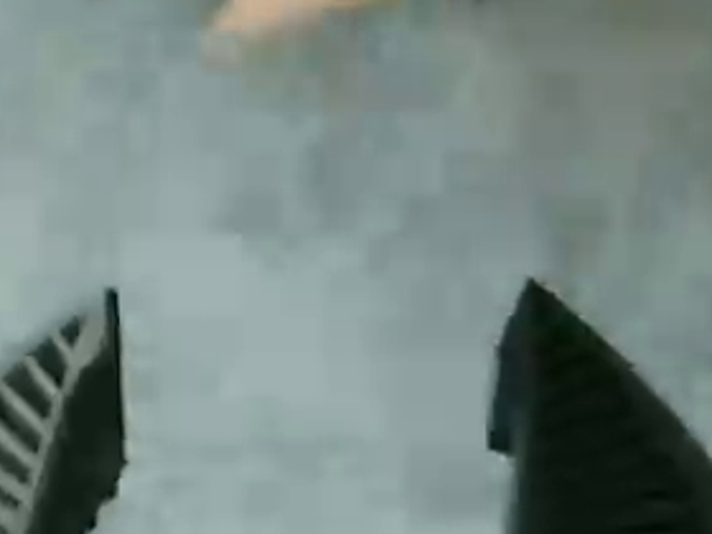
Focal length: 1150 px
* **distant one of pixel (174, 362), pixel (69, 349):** pixel (174, 362)
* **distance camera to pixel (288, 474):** 7.3 in
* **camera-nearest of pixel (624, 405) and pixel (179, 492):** pixel (624, 405)
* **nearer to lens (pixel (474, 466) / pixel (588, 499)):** pixel (588, 499)
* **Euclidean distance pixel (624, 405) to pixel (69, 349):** 2.2 in
